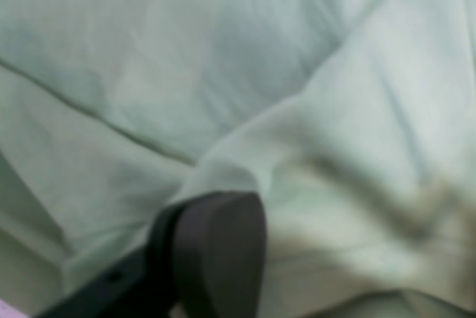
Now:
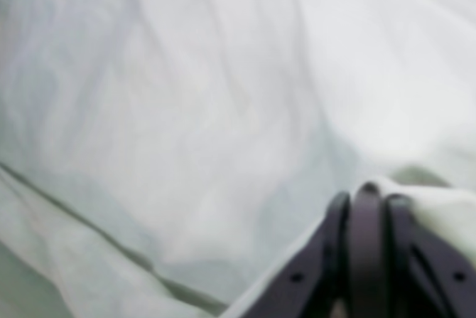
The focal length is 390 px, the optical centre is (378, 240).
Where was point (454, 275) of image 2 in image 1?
on the gripper
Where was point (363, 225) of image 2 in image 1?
moved
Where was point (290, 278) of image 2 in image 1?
on the gripper
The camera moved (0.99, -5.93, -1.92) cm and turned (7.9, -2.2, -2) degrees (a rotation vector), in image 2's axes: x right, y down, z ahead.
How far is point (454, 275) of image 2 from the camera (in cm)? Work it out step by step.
Same point in image 1: it moves with the camera, so can't triangulate
Estimated depth ~ 8.5 cm
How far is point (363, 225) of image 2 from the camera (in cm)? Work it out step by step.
Same point in image 1: it moved, so can't triangulate
Estimated depth ~ 9.7 cm
